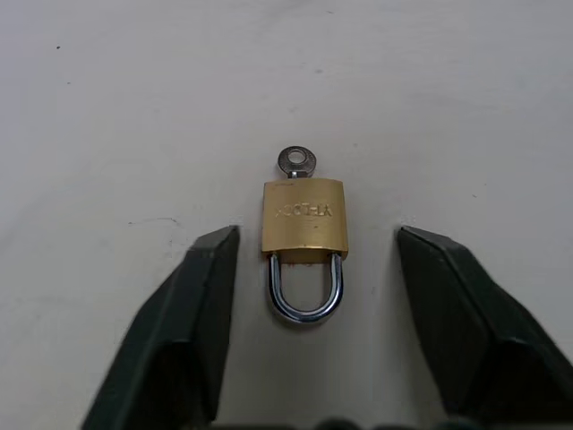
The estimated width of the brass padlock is 2cm.
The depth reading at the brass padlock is 9cm.
